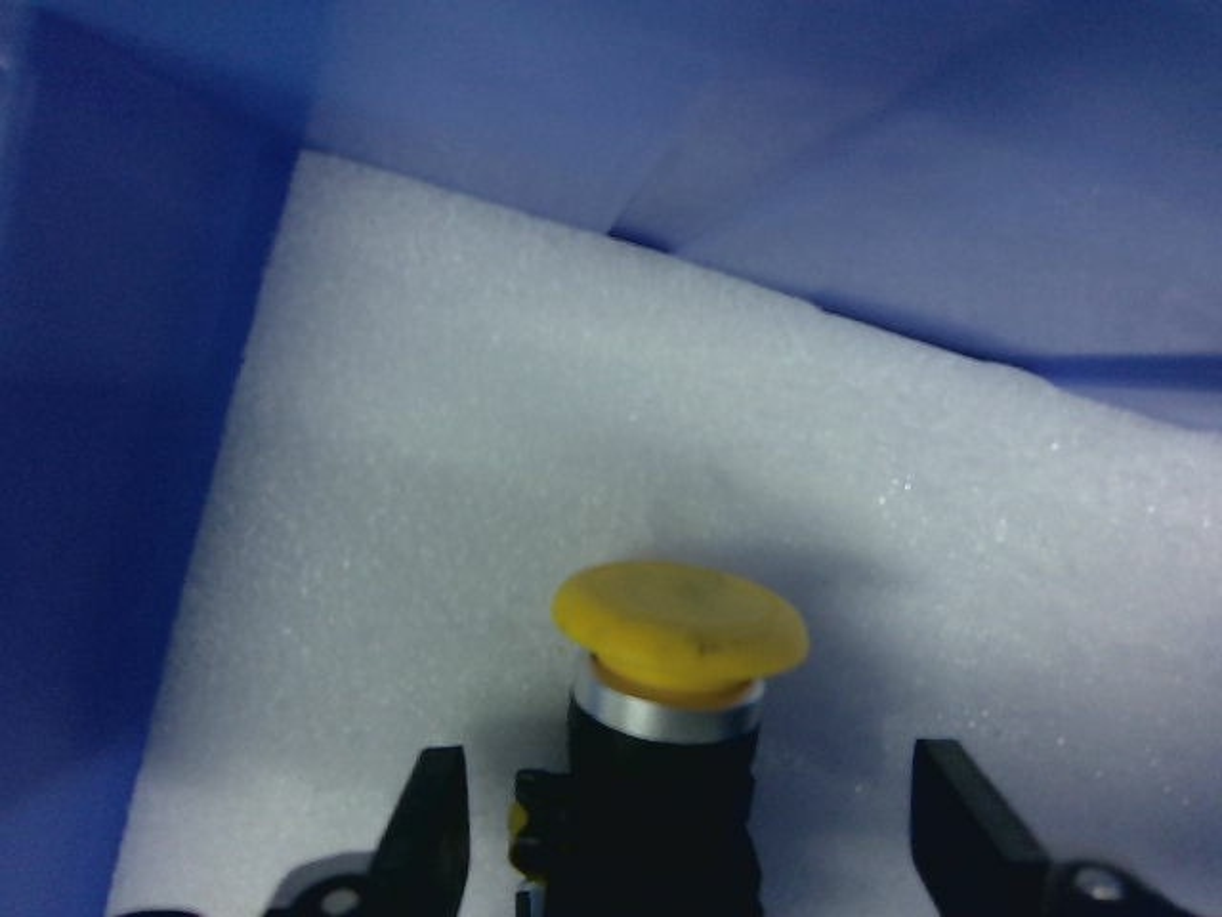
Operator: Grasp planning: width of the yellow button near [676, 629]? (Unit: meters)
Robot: I'd put it at 0.036 meters.
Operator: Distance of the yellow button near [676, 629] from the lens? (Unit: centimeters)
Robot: Close to 12.5 centimeters.
